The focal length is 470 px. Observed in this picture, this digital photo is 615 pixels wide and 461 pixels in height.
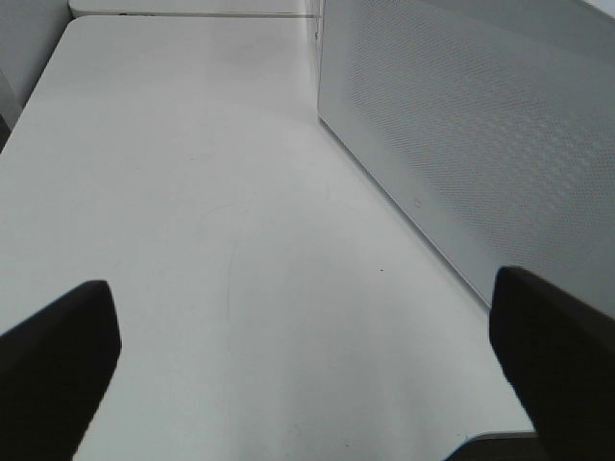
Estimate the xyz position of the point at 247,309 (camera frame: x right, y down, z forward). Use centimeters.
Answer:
(-4.8, 8.2, 38.9)

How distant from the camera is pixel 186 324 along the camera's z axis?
0.379 metres

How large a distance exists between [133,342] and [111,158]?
0.702 feet

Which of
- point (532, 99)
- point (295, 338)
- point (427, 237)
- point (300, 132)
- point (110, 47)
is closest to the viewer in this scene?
point (532, 99)

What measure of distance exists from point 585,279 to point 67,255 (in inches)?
15.75

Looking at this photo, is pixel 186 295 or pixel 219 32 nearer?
pixel 186 295

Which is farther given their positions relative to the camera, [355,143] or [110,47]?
[110,47]

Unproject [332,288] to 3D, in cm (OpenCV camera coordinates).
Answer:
(2.2, 6.7, 40.4)

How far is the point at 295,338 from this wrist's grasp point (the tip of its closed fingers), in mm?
262

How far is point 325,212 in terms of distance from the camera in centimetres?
45.9

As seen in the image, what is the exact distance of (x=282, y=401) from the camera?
0.342 m

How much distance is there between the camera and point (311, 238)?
1.436 ft

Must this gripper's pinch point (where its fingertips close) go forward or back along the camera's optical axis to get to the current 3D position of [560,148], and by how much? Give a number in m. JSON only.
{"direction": "forward", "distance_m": 0.161}

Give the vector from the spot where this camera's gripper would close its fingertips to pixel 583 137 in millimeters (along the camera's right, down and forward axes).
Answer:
(155, -72, 146)

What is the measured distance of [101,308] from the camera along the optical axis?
0.113m

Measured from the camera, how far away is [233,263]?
41.8cm

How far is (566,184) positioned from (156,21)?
592mm

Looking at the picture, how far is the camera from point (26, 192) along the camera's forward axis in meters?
0.465

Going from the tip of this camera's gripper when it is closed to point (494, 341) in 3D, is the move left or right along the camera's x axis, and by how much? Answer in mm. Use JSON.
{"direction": "right", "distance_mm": 48}

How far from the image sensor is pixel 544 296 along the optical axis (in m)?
0.101

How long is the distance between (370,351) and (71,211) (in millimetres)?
303

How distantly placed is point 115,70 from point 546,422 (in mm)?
616

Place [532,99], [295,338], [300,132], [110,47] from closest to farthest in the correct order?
1. [532,99]
2. [295,338]
3. [300,132]
4. [110,47]

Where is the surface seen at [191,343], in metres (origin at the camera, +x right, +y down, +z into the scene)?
(-0.088, 0.104, 0.369)

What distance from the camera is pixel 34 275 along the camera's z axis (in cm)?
40.5

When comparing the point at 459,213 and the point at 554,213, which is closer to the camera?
the point at 554,213

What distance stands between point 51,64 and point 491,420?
2.032ft
